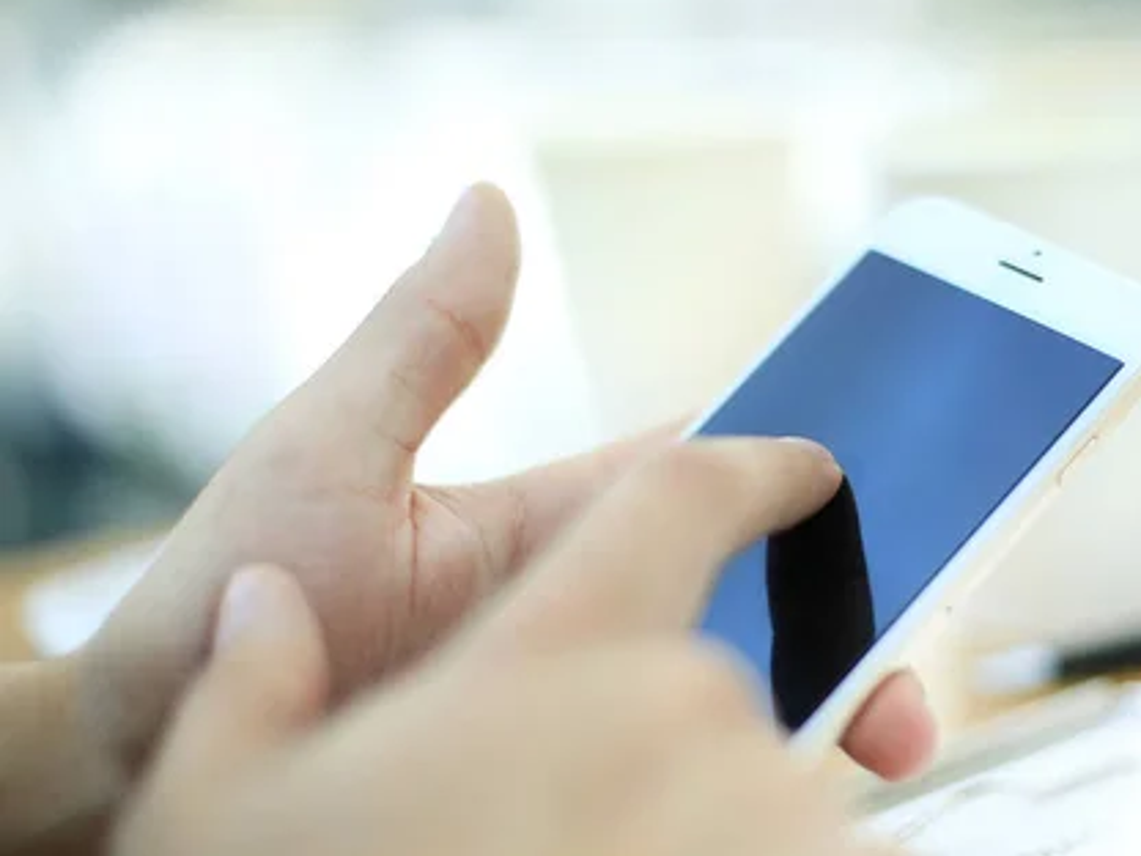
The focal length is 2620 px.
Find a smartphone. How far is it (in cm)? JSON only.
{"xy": [933, 423], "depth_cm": 52.5}
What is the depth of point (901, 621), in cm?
49.5
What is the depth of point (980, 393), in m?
0.527
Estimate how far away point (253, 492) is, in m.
0.498
